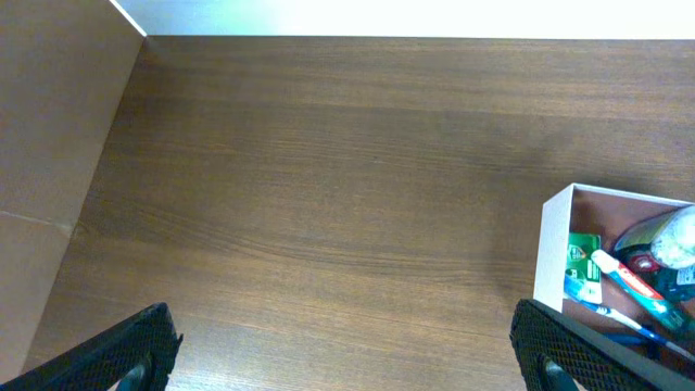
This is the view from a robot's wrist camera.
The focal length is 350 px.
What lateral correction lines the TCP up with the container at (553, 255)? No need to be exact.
Best guess: 25 centimeters to the right.
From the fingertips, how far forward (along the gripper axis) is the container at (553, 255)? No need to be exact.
28 centimeters.
